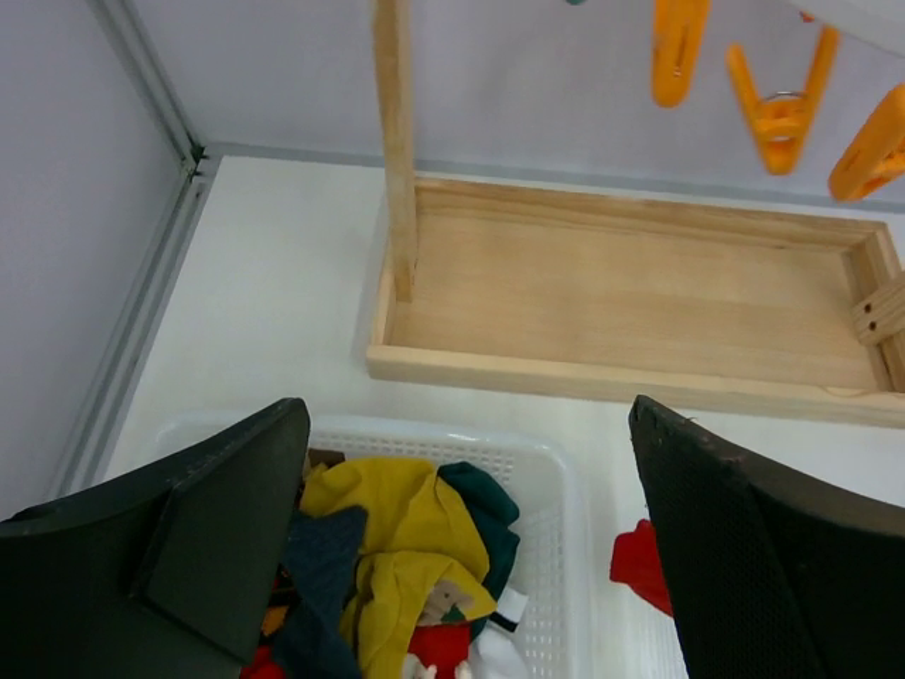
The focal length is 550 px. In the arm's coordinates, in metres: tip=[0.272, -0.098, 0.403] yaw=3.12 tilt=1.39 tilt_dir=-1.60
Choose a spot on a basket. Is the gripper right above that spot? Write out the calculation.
Basket: at (529, 467)
Going straight down, the gripper lands at: (442, 564)
Error right in the picture ≈ 0.070 m
Error up in the picture ≈ 0.079 m
Picture right, in the arm's axes = (cos(yaw), sin(yaw)) = (cos(3.12), sin(3.12)) = (-1.000, 0.022)
Picture up, in the arm's axes = (-sin(yaw), cos(yaw)) = (-0.022, -1.000)
Move = error right × picture right + error up × picture up = 0.070 × (-1.000, 0.022) + 0.079 × (-0.022, -1.000) = (-0.072, -0.077) m
New position = tip + move = (0.272, -0.098) + (-0.072, -0.077) = (0.200, -0.175) m
Distance to move = √((-0.072)² + (-0.077)²) = 0.105 m
Lined up (within 0.02 m)? 0.105 ≥ 0.02, so no
